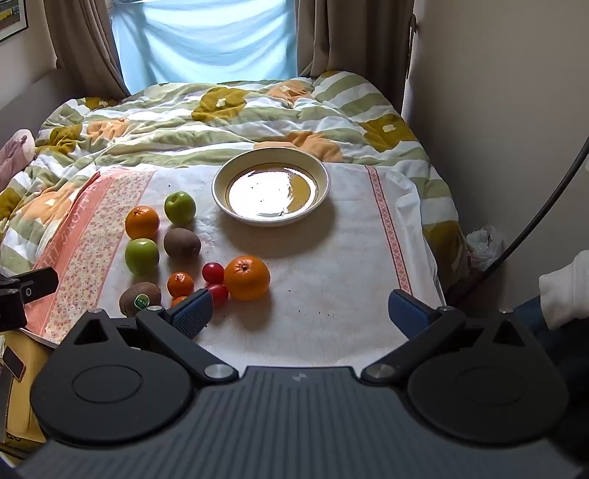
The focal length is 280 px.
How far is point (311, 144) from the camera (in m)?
0.88
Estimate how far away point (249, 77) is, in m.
1.47
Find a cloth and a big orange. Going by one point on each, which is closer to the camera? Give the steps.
Cloth: at (363, 39), depth ≈ 111.1 cm
Big orange: at (246, 273), depth ≈ 32.4 cm
Depths: 32.4 < 111.1
Closer: big orange
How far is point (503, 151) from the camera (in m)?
0.66
